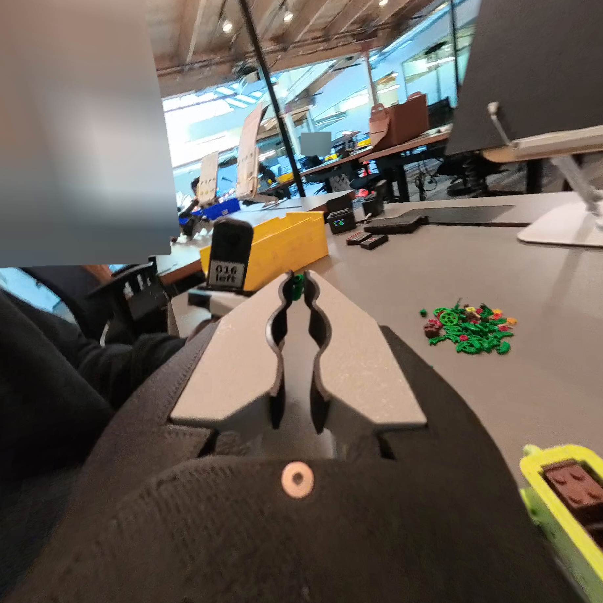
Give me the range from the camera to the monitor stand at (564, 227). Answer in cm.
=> The depth is 40.3cm.
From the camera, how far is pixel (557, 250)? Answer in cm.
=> 36.5cm, roughly.
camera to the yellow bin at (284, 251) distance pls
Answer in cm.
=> 58.9cm, roughly.
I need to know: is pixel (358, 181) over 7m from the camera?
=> No
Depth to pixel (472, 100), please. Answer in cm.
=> I'd estimate 42.5cm.
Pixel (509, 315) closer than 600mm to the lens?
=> Yes
